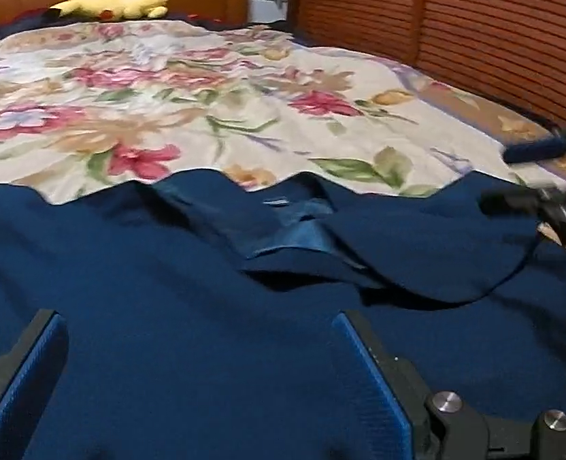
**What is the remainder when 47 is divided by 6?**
The remainder is 5.

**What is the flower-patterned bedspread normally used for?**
It is normally used to cover a bed.

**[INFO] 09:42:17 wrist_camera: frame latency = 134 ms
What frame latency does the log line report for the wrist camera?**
The reported frame latency is 134 ms.

**quick q: the floral bedspread near (x=87, y=121) under 40 cm from the cam? (yes/no)**
No.

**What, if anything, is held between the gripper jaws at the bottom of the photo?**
Nothing is held.

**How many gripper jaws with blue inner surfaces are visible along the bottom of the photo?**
There are two such jaws visible.

